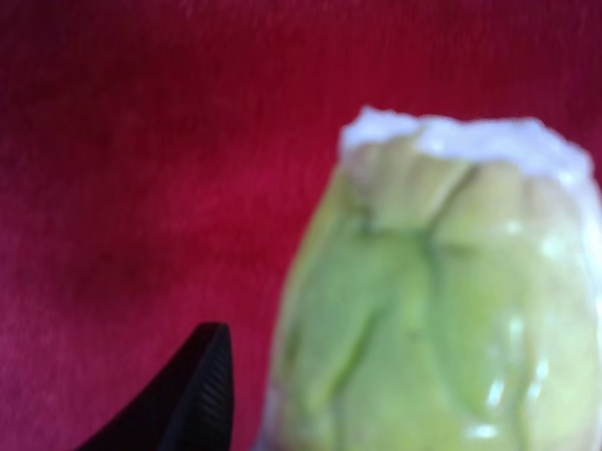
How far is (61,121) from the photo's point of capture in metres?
0.215

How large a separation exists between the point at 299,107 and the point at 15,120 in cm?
10.4

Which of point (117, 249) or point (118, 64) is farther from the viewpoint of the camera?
point (117, 249)

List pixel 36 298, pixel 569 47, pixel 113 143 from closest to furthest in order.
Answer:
pixel 569 47
pixel 113 143
pixel 36 298

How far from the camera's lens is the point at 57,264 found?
0.794 feet

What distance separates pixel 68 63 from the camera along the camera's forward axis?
20.5 centimetres

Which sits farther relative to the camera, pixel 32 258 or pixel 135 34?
pixel 32 258

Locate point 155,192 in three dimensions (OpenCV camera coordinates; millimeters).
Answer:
(-55, -12, 223)

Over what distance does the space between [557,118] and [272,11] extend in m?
0.100

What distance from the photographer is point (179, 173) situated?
0.717ft

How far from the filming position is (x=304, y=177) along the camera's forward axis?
0.213 meters

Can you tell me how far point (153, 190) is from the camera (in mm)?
223

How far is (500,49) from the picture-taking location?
0.187 m

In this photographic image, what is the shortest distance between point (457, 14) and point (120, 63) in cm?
11.2

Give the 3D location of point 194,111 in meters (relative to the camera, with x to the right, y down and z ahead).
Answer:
(-0.038, -0.040, 0.207)

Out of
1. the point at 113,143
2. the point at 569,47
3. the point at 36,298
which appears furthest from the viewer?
the point at 36,298

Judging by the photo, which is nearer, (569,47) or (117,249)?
(569,47)

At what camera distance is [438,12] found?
0.608ft

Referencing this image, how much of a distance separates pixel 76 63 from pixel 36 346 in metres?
0.129

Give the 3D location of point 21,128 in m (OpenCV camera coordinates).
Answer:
(-0.102, -0.036, 0.218)

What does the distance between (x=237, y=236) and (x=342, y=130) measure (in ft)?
0.192

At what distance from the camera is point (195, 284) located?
238 millimetres

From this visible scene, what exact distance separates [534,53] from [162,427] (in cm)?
16.3
